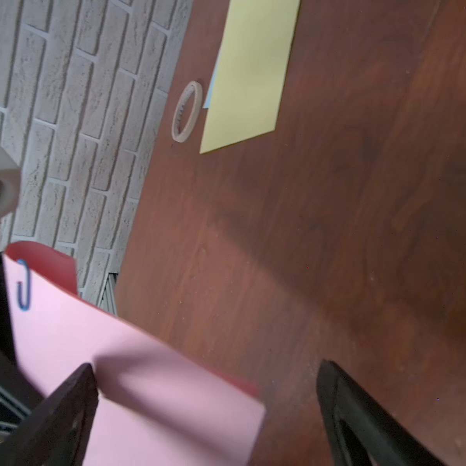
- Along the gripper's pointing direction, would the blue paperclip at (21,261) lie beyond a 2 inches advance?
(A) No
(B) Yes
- (A)
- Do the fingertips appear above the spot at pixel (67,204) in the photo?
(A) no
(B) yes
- (A)
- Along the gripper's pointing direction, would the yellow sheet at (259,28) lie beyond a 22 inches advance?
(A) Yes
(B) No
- (B)
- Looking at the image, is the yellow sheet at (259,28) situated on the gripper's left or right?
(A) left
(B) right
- (B)
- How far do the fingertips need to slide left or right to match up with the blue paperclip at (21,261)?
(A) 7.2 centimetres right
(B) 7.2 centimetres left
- (B)
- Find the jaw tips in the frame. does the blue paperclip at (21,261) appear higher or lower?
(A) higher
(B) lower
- (A)
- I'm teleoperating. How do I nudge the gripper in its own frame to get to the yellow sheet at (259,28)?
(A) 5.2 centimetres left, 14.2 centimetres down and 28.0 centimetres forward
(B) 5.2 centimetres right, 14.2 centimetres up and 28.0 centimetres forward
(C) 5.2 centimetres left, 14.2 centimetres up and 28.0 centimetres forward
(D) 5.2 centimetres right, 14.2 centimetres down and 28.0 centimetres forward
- (B)
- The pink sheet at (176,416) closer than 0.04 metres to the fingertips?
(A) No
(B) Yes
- (B)
